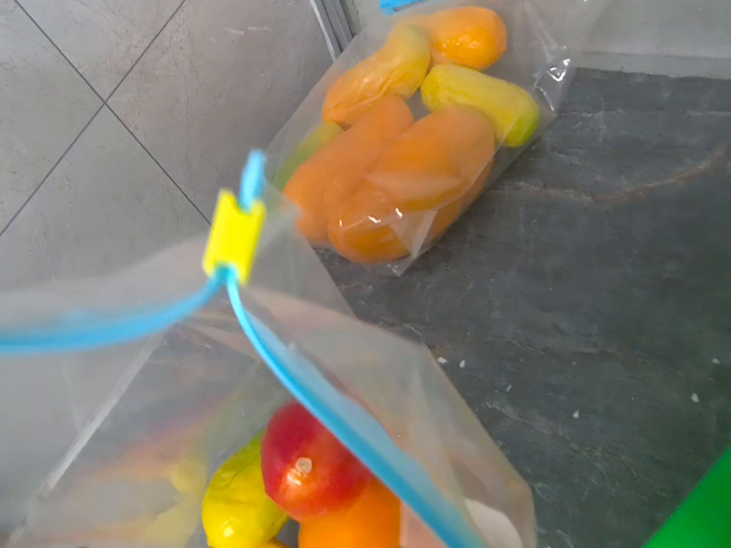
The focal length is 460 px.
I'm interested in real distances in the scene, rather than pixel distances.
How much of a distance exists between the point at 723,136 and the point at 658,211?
6.8cm

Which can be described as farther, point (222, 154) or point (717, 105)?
point (222, 154)

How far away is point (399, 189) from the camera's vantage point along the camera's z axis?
34.9cm

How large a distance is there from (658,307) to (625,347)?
0.032 metres

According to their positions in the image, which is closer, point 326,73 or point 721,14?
point 721,14

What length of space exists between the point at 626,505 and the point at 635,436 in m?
0.039

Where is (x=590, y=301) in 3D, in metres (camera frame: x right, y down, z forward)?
(0.146, 0.019, 0.365)

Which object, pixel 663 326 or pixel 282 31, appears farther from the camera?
pixel 282 31

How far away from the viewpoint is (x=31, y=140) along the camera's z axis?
36.8 cm

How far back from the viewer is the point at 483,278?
39.6 cm

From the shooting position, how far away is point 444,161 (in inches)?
14.22

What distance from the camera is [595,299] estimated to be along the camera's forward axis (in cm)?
36.5

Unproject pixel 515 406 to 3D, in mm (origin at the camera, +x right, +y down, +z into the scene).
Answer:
(95, 85, 341)

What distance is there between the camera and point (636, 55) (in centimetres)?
46.2

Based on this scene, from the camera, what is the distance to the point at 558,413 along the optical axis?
333mm

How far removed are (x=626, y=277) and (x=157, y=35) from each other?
442 millimetres

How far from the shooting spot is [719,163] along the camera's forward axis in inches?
15.43

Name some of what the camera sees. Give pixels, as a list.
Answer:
- open bag [417, 386]
- yellow slider [233, 237]
